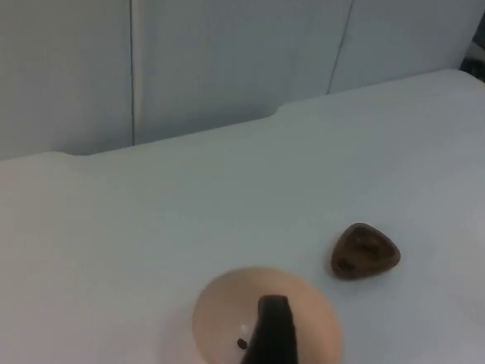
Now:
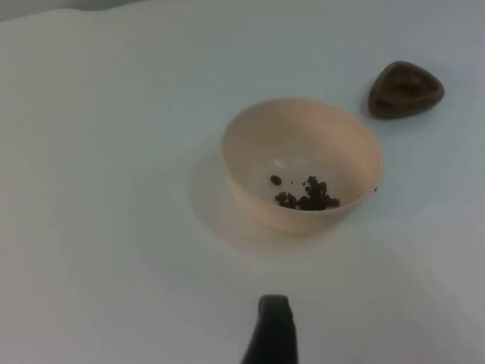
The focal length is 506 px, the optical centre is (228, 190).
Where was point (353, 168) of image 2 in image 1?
[316, 338]
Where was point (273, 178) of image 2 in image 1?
[240, 342]
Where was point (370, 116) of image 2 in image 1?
[333, 275]
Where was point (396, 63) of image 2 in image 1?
[357, 225]
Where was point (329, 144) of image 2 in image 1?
[294, 311]
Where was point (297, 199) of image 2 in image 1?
out of view
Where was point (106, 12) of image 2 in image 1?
[91, 157]
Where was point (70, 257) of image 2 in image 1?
out of view
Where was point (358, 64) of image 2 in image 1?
[323, 220]
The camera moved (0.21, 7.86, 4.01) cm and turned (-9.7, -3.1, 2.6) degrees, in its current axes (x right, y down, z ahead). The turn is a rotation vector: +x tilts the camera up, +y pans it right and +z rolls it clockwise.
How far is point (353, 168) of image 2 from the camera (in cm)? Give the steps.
In image 1: (316, 338)
Lens distortion: small
With the camera's turn undone = (316, 338) rotated by (9.7, 3.1, -2.6) degrees = (346, 245)
Parallax in y = 245 - 168 = 77 px
Pixels from centre = 245 - 190 = 55 px
Depth = (focal length * move down - pixels from centre * move ahead) / parallax = (506 * 7.86 - 55 * 4.01) / 77 = (3977.16 - 220.55) / 77 = 3756.61 / 77 = 48.8 cm
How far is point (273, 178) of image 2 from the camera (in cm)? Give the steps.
In image 1: (240, 342)
Lens distortion: small
With the camera's turn undone = (240, 342) rotated by (9.7, 3.1, -2.6) degrees = (271, 251)
Parallax in y = 251 - 178 = 73 px
Pixels from centre = 251 - 190 = 61 px
Depth = (focal length * move down - pixels from centre * move ahead) / parallax = (506 * 7.86 - 61 * 4.01) / 73 = (3977.16 - 244.61) / 73 = 3732.55 / 73 = 51.1 cm
